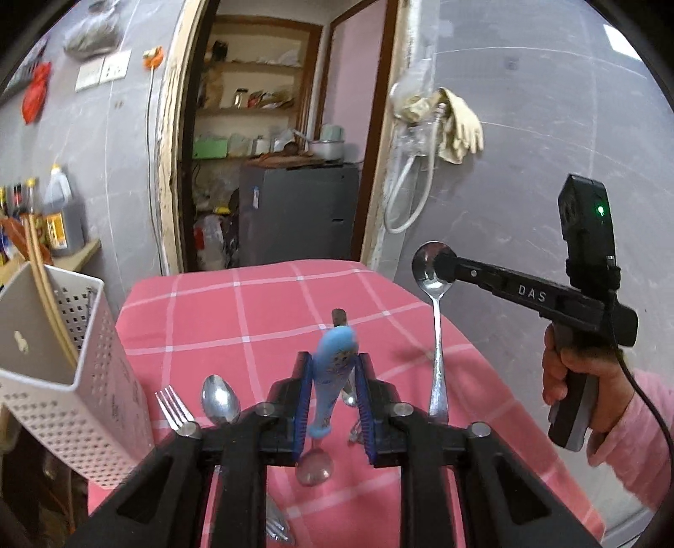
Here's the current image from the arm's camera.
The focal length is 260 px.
1. Does the fork seen at <173, 407> appear deeper in the image than the blue-handled spoon seen at <333, 371>?
Yes.
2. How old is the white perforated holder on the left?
I can't tell its age from this photo.
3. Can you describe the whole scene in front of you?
I see a table with a pink checked cloth, with forks and spoons on it and a white perforated holder at the left. My gripper is around a utensil with a light blue handle, while a person at the right holds another black gripper by a spoon. Behind the table are grey walls and a doorway showing shelves and a dark grey cabinet-like object.
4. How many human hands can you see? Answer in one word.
One
5. I need the depth offset of the surface at <364, 331> relative to the steel spoon seen at <434, 295>, please.
By about 5.2 inches.
